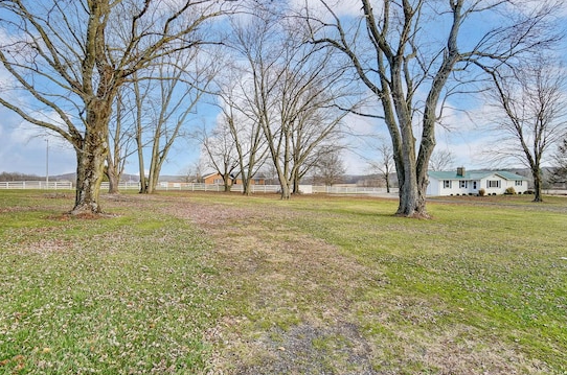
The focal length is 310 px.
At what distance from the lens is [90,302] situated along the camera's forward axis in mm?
3735

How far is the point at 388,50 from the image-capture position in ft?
44.9

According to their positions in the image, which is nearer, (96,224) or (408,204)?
(96,224)

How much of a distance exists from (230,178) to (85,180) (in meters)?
53.1

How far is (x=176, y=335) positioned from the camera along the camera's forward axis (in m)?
3.25

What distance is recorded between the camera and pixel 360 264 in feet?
20.5

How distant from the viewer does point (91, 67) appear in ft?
30.8

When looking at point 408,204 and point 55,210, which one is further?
point 408,204

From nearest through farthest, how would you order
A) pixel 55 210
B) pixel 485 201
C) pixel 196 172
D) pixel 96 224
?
pixel 96 224, pixel 55 210, pixel 485 201, pixel 196 172

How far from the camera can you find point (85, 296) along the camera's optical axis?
3.88 meters

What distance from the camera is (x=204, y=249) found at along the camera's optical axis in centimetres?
681

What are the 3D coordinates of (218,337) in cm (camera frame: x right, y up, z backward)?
(-71, -161, -330)

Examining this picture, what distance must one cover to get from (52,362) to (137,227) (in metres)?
6.56

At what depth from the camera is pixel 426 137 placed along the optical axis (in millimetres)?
13892

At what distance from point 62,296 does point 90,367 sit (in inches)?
65.8

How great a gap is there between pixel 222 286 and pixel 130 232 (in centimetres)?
448

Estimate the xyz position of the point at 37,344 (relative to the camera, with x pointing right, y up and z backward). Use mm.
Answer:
(-2334, -1483, -2808)

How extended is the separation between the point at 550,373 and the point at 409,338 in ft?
3.88

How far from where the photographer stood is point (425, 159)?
13.9m

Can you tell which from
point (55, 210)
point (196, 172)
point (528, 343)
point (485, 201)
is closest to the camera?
point (528, 343)

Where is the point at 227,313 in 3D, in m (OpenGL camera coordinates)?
(-0.71, -1.58, -3.87)

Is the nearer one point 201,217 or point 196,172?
point 201,217

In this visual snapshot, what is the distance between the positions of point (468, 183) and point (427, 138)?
4509 cm
